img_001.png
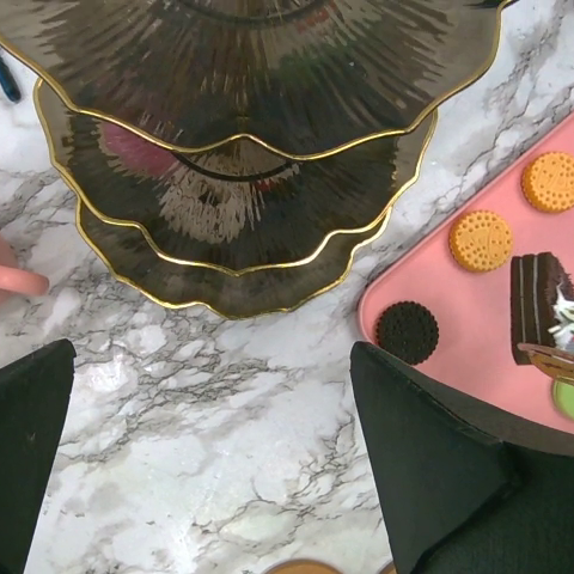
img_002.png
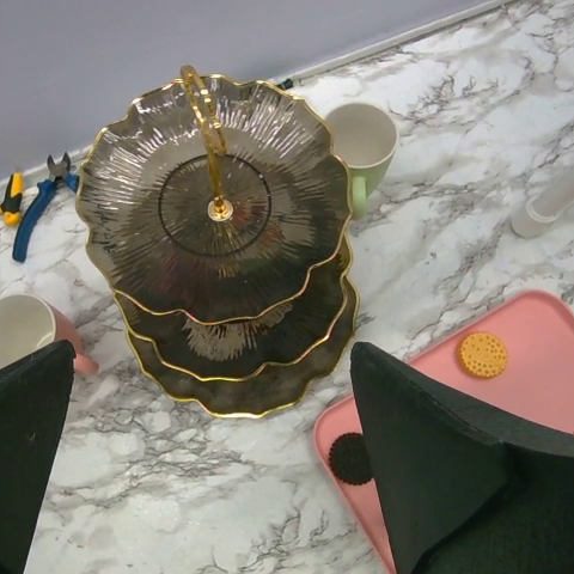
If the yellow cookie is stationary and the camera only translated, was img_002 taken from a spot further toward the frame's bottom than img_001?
no

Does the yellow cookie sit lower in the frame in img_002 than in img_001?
yes

